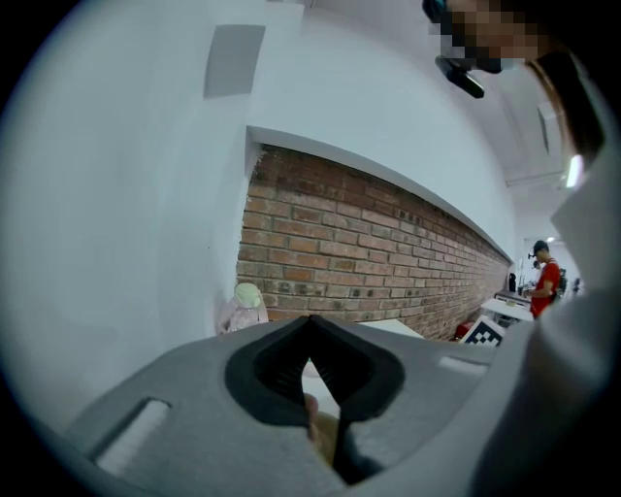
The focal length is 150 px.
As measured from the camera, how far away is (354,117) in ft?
1.361

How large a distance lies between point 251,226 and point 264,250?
0.101 meters

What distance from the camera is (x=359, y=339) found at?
71 millimetres

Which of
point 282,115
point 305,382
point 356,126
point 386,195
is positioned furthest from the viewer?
point 386,195

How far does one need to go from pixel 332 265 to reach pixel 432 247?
0.694 meters

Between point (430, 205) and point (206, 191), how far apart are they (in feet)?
3.606

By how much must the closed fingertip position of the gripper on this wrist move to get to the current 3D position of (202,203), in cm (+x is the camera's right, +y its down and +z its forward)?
(-26.4, -15.7, 18.5)

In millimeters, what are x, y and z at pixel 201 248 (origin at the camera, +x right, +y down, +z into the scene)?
(-257, 5, 301)

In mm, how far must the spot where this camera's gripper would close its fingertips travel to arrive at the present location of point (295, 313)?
508

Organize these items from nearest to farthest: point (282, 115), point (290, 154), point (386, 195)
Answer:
1. point (282, 115)
2. point (290, 154)
3. point (386, 195)

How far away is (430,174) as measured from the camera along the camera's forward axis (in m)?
0.529

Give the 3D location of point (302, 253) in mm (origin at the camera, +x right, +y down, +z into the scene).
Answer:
(-30, 27, 562)

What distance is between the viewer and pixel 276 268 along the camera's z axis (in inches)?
21.25

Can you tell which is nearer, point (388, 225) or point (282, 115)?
point (282, 115)

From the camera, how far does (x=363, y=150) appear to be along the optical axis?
0.435 m

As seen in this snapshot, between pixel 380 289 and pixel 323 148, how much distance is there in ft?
2.177

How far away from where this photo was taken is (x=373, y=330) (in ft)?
0.264

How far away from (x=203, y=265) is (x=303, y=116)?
1.706 ft

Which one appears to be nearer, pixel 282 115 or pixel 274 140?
pixel 282 115

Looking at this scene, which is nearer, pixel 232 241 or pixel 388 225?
pixel 232 241

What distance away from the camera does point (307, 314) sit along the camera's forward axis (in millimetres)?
576

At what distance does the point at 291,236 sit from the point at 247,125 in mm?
401

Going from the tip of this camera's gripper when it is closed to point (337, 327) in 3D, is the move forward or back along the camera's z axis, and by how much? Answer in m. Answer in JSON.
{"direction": "back", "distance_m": 0.024}

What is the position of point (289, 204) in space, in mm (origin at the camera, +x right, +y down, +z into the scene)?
(-77, -163, 542)

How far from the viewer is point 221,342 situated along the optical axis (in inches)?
2.52

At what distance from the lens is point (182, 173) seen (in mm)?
274

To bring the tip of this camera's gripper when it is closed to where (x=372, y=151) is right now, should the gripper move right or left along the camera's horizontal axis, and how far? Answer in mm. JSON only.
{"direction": "right", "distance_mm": 213}
